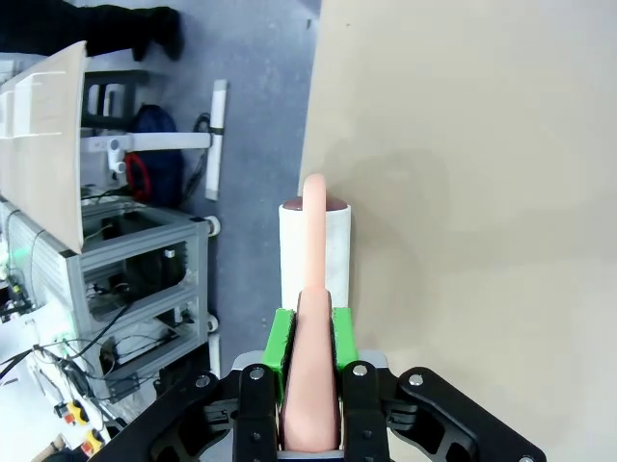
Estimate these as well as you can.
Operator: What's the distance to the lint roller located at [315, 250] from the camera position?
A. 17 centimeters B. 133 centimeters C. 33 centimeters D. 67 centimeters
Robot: A. 17 centimeters
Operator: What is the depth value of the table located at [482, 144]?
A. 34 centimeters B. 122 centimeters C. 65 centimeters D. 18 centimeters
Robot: D. 18 centimeters
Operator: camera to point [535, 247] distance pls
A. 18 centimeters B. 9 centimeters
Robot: A. 18 centimeters
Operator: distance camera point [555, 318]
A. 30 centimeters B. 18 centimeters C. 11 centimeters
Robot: B. 18 centimeters
